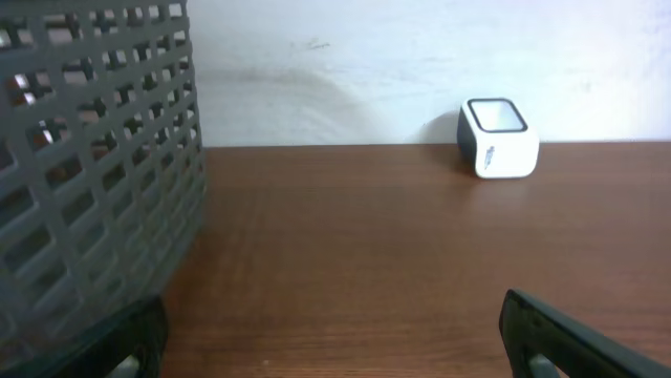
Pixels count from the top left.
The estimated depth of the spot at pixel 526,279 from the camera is 33.2 centimeters.
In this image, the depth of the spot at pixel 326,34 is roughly 54.4 centimeters.
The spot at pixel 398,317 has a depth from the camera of 29.8 centimeters.
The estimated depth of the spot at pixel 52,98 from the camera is 17.6 centimeters.
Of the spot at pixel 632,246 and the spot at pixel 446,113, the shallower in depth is the spot at pixel 632,246.
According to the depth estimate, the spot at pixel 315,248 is 38.0 centimeters from the camera.
